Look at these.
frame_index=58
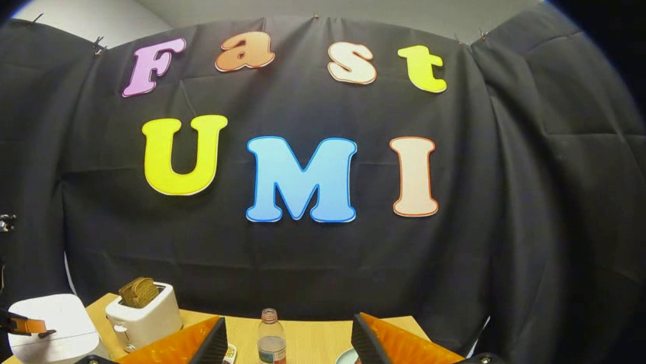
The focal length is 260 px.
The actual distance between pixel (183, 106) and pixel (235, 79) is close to 22.9 cm.
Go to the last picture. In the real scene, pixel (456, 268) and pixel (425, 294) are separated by 17.0 cm, point to point.
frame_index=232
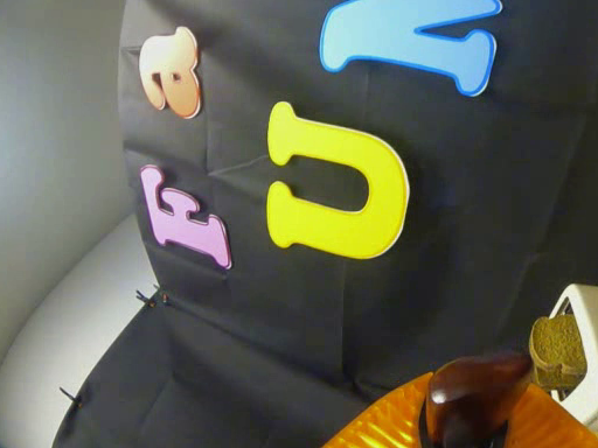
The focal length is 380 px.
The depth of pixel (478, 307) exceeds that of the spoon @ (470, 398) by 60.9 cm.
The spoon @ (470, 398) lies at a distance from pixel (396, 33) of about 61.5 cm.
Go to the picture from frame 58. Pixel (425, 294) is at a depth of 82.3 cm.
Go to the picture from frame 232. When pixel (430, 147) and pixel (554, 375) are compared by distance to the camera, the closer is pixel (554, 375).
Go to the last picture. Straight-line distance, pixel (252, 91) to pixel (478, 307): 68.9 cm.
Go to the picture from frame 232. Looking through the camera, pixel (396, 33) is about 53.4 cm away.
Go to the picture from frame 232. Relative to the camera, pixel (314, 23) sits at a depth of 61.1 cm.
